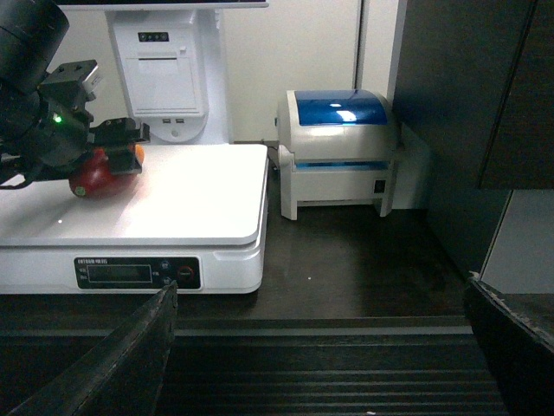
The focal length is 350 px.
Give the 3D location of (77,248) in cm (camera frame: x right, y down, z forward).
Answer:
(-21.0, 3.3, 35.5)

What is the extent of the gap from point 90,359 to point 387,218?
0.521 m

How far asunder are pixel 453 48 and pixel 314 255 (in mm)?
282

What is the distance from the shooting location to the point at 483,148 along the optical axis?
0.865ft

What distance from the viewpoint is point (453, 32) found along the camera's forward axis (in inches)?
12.30

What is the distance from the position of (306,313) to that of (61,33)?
0.334 metres

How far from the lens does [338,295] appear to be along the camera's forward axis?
1.324ft

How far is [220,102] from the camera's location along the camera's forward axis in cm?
63.2

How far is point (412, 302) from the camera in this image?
0.390 metres

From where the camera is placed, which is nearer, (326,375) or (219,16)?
(326,375)

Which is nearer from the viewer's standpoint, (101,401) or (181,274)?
(101,401)

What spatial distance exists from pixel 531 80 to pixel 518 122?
28mm

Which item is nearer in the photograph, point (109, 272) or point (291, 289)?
point (109, 272)

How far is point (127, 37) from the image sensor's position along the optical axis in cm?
53.7

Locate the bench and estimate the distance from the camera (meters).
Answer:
(363, 269), 0.444 meters

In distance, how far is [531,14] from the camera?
21.6cm

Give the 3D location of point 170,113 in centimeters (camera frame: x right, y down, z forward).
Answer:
(-19.4, -17.7, 59.9)

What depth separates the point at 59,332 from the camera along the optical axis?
36.9cm
